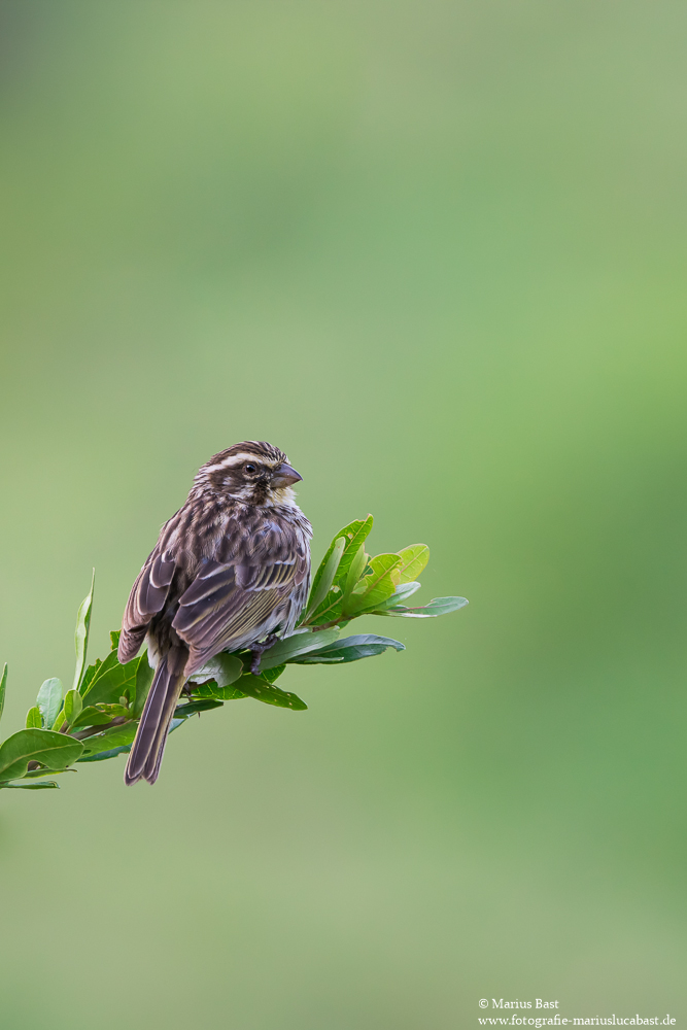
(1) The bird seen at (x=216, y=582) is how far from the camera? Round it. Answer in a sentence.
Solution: The camera is separated from the bird seen at (x=216, y=582) by 43 cm.
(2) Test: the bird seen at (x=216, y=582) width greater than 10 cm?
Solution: No.
